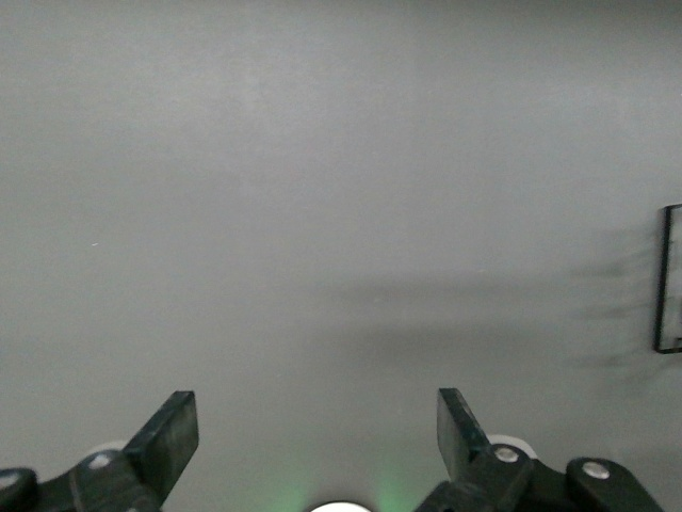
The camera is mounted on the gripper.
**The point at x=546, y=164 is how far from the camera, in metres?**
0.569

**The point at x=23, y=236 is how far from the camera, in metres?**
0.565

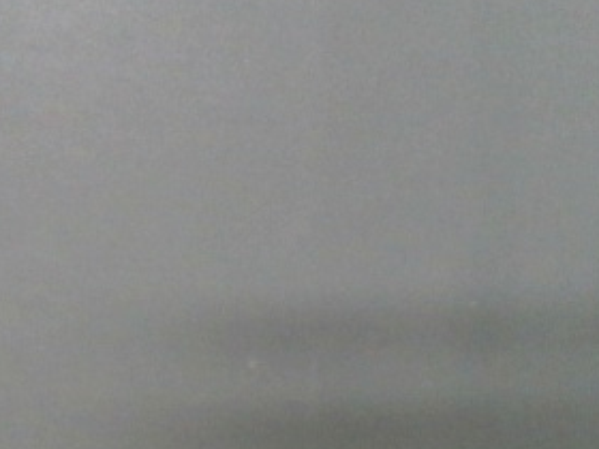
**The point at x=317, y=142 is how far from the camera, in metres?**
0.569

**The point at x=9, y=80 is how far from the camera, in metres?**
0.532

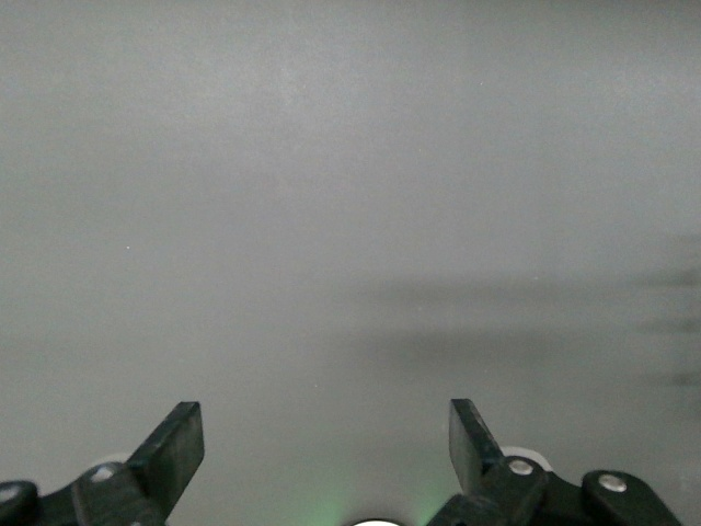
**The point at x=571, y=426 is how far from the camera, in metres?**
0.611

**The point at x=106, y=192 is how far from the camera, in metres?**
0.551

